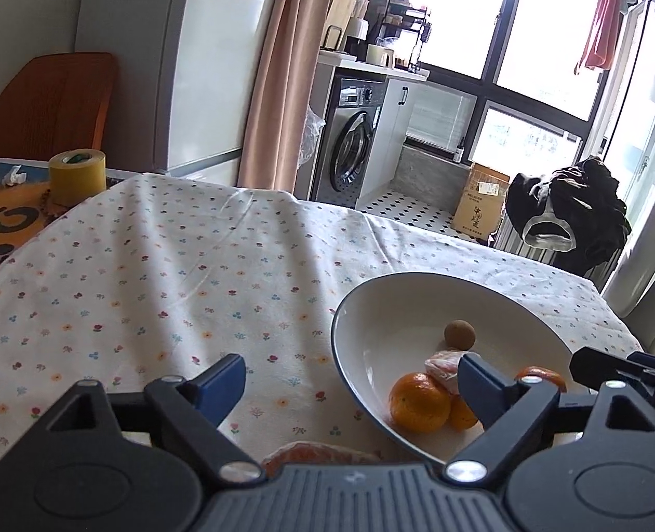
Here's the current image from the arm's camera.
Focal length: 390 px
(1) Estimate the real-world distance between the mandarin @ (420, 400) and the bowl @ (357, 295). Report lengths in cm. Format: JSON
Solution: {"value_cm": 10.2}
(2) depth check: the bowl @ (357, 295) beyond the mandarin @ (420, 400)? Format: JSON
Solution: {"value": true}
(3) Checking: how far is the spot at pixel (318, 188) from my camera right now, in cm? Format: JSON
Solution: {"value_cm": 176.3}
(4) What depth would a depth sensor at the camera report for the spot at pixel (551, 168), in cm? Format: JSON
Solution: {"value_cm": 236.4}
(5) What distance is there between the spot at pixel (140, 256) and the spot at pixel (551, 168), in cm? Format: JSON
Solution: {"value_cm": 278.4}
